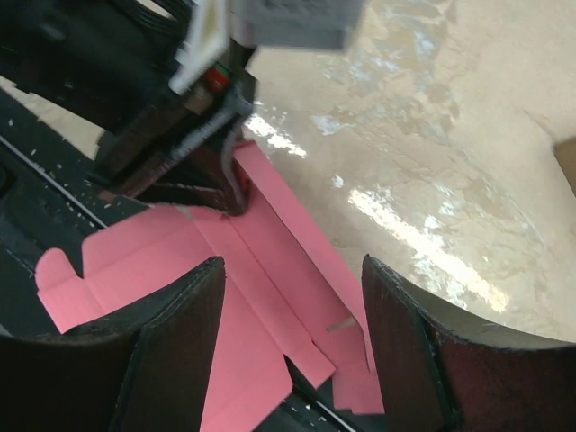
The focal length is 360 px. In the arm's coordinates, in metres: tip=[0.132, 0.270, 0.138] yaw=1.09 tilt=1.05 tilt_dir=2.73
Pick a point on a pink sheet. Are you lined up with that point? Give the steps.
Pink sheet: pixel (291, 288)
Where the gripper would land, going straight down: (312, 272)
Offset right in the picture ≈ -0.015 m
Offset up in the picture ≈ -0.011 m
Picture right, in the arm's axes = (cos(yaw), sin(yaw)) = (cos(1.09), sin(1.09)) = (0.462, 0.887)
Picture up, in the arm's axes = (-sin(yaw), cos(yaw)) = (-0.887, 0.462)
Move = offset right × picture right + offset up × picture up = -0.015 × (0.462, 0.887) + (-0.011) × (-0.887, 0.462) = (0.003, -0.018) m
New position = tip + move = (0.132, 0.270) + (0.003, -0.018) = (0.135, 0.252) m
Distance to move = √(0.003² + (-0.018)²) = 0.018 m
Lined up (within 0.02 m)? 0.018 < 0.02, so yes
